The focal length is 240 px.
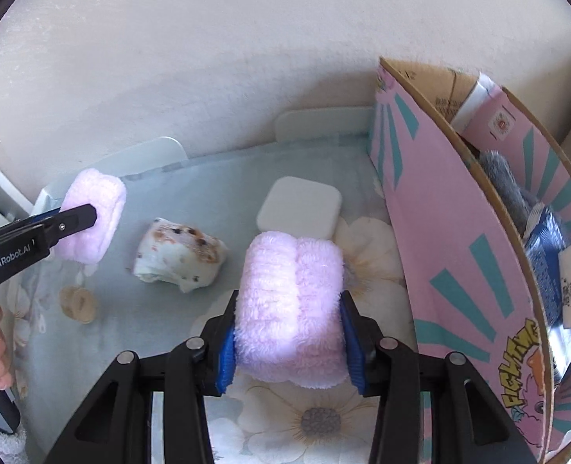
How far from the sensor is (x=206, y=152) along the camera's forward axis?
24.2cm

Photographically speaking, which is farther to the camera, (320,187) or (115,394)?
(320,187)

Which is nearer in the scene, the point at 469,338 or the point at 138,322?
the point at 469,338

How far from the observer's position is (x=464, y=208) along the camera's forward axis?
0.298 ft

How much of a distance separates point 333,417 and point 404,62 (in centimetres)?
27.3

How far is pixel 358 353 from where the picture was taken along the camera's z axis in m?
0.07

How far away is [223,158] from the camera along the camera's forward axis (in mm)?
238

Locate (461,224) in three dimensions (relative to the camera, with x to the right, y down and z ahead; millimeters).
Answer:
(86, -4, 94)

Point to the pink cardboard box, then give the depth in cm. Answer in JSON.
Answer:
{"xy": [456, 243], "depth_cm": 10.0}

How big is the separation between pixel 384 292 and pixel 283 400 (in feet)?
0.34

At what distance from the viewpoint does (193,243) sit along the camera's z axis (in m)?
0.16

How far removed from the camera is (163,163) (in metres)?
0.24

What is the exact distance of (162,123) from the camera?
0.20 metres

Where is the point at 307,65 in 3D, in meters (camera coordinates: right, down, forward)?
(0.018, -0.143, 0.170)

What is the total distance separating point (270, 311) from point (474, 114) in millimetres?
275

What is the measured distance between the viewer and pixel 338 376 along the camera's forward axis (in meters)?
0.09

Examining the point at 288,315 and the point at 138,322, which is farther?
the point at 138,322

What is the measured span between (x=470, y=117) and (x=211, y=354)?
0.976ft
